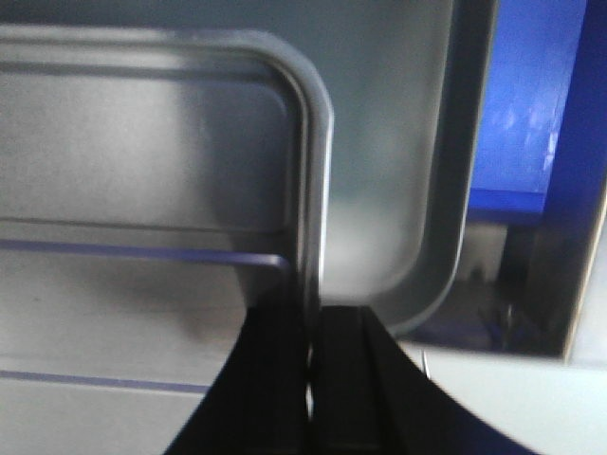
Operator: Between the spot at 265,232 and the spot at 180,379, which is further from where the shot was taken?
Robot: the spot at 180,379
Operator: Can you estimate how far the silver tray at pixel 143,143 is from the spot at 194,214? Roughly is fine. Spell it out.
Robot: two centimetres
Operator: Report the point-to-point distance between the spot at 403,153 and the spot at 36,221. Roughly is fine. Spell it out.
Robot: thirteen centimetres
Operator: What is the depth value of the silver tray at pixel 143,143? Roughly is fine. Spell it out.
Robot: eleven centimetres
